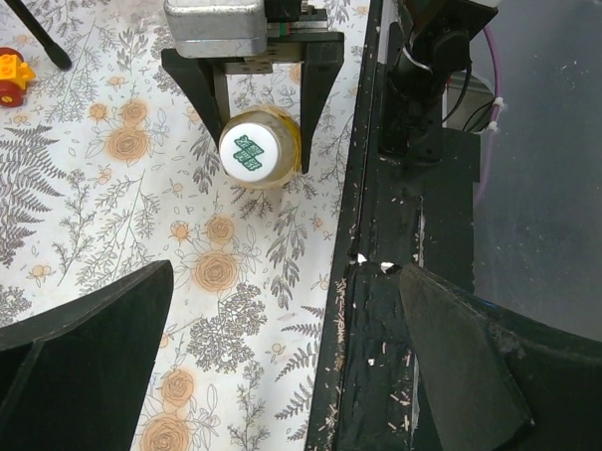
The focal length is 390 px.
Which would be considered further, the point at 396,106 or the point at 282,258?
the point at 396,106

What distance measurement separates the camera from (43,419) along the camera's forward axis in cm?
7.2

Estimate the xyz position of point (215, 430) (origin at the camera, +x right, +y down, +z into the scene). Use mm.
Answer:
(-71, 170, 319)

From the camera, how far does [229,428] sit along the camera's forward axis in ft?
1.051

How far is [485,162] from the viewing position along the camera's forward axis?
0.443m

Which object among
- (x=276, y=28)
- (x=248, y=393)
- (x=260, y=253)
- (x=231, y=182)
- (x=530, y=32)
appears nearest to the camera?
(x=276, y=28)

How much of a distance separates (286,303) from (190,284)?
0.091 m

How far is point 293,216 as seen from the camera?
39.6 cm

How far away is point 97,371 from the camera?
9.2 centimetres

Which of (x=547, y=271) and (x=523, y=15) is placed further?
(x=523, y=15)

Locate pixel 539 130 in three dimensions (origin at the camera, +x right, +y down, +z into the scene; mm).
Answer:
(285, -113, 468)

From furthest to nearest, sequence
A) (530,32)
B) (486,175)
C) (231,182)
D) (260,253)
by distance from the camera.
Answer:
(530,32), (486,175), (231,182), (260,253)

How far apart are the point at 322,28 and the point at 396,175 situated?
235mm

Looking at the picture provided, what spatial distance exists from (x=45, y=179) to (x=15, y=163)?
1.51 inches

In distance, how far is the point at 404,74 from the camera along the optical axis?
42.4 cm

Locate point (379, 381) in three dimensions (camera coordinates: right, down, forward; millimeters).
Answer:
(70, 140, 350)

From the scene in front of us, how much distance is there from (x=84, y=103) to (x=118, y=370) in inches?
16.23

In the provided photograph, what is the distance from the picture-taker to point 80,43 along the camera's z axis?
0.455 m

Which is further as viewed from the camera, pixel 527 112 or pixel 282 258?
pixel 527 112

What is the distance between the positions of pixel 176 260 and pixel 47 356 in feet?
0.996

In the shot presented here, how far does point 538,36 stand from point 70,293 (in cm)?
64.4

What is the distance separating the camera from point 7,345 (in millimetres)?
69

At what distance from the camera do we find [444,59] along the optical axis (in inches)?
14.41
